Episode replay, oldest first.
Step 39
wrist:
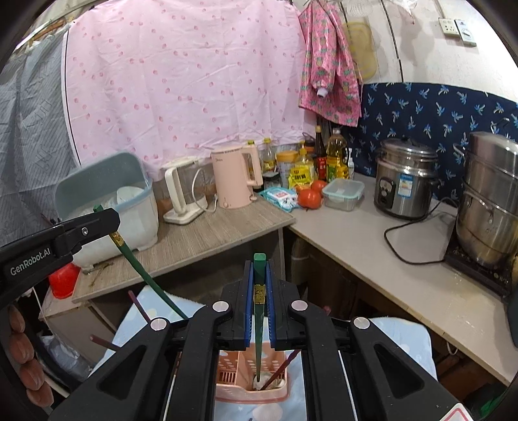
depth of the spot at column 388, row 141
22.2 inches.
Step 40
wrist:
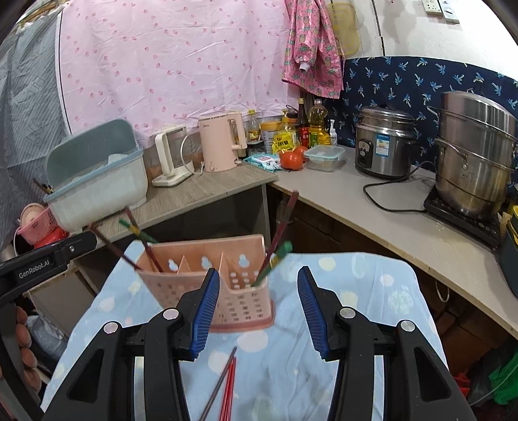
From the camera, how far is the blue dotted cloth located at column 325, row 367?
8.8 inches.
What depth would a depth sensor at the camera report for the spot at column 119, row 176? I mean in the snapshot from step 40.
21.5 inches.
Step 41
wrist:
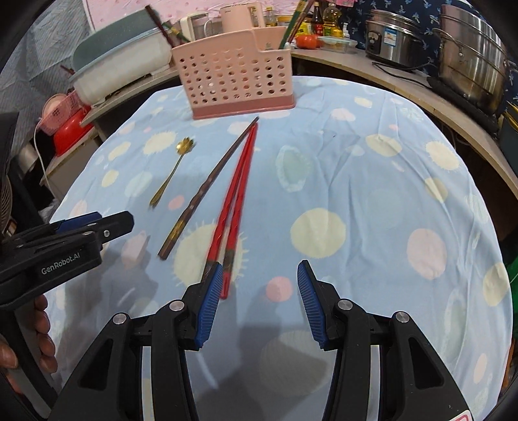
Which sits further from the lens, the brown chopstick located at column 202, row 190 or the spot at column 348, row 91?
The spot at column 348, row 91.
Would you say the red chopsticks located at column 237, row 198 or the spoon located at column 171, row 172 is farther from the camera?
The spoon.
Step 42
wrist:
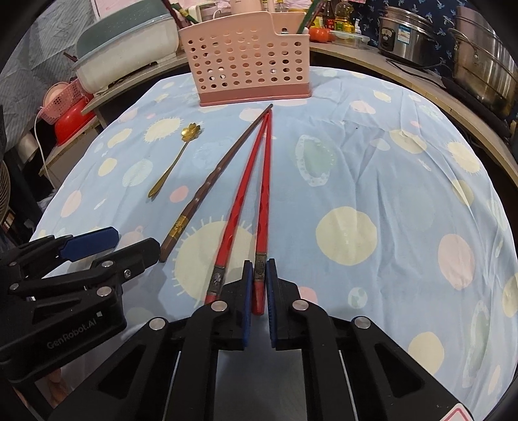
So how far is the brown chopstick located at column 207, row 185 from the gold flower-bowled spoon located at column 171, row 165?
2.6 inches.
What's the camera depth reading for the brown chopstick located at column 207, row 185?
6.7 inches.
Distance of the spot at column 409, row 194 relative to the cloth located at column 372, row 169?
1.7 inches.
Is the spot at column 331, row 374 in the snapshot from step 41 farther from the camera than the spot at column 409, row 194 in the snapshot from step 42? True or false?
False.
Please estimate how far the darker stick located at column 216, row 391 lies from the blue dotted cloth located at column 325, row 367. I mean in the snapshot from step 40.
6.2 inches.
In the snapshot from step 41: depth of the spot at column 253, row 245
6.4 inches.
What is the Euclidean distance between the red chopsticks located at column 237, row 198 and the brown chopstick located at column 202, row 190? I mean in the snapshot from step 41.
1.6 inches.
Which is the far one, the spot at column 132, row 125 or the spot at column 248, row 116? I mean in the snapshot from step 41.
The spot at column 132, row 125.
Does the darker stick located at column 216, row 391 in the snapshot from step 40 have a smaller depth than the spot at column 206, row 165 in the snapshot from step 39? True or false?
True.
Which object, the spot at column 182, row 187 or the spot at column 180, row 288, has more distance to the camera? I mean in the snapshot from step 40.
The spot at column 182, row 187.
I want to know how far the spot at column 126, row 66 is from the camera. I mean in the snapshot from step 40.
22.6 inches.
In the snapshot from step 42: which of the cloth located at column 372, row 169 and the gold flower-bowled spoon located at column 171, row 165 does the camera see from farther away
The gold flower-bowled spoon.
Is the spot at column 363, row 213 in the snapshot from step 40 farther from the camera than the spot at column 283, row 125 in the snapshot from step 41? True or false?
True.
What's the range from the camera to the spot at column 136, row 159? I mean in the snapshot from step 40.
22.7 inches.
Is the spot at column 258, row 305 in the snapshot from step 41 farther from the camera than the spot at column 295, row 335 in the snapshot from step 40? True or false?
False.
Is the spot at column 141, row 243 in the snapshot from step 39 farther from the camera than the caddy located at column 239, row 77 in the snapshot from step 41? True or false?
True.
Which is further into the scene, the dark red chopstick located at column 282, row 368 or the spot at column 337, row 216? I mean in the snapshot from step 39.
The spot at column 337, row 216.
